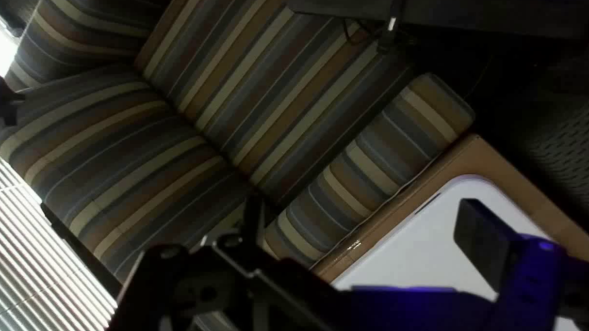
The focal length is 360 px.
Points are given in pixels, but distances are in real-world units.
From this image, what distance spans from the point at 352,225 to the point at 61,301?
0.884 metres

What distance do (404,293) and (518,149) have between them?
651 mm

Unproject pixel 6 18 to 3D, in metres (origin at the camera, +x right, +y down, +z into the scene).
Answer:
(-0.884, -0.453, 1.103)

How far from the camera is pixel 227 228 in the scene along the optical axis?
80.4cm

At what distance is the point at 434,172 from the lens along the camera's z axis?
2.021ft

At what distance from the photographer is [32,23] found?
807 millimetres

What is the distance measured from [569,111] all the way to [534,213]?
0.169 m

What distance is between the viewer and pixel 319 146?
34.61 inches

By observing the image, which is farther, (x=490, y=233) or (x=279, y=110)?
(x=279, y=110)

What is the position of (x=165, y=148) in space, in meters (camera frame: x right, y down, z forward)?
(-0.305, -0.040, 0.845)

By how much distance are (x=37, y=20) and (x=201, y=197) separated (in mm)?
537

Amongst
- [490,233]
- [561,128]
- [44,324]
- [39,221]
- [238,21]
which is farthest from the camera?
[39,221]

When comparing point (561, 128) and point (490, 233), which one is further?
point (561, 128)

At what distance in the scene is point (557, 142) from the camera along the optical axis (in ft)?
1.901

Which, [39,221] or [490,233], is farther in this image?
[39,221]

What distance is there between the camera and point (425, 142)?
2.085 ft

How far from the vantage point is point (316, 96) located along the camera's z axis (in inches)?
34.23

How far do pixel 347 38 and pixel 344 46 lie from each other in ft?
0.063

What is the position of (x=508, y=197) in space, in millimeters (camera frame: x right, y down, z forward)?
(342, 52, 568)

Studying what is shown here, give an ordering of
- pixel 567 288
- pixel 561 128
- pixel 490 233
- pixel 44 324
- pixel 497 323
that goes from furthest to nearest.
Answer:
pixel 44 324 > pixel 561 128 > pixel 490 233 > pixel 567 288 > pixel 497 323

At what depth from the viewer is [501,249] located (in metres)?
0.127

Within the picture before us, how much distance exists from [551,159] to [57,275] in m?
1.269

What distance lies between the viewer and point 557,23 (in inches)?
17.88
